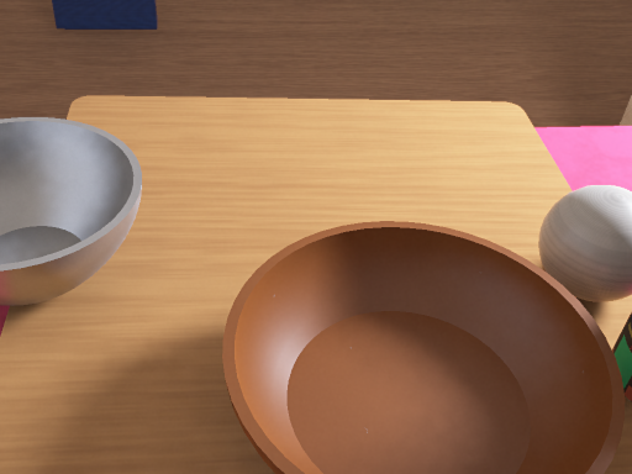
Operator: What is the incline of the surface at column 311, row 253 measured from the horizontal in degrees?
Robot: 77 deg
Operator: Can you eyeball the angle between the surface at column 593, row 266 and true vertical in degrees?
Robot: 13 deg
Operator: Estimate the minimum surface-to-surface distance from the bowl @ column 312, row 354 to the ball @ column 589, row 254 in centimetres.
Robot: 2.8 centimeters
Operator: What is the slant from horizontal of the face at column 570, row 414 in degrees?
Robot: 51 deg
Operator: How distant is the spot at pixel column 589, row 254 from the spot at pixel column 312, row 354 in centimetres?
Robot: 14.2 centimeters
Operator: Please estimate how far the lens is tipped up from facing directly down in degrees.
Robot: 50 deg
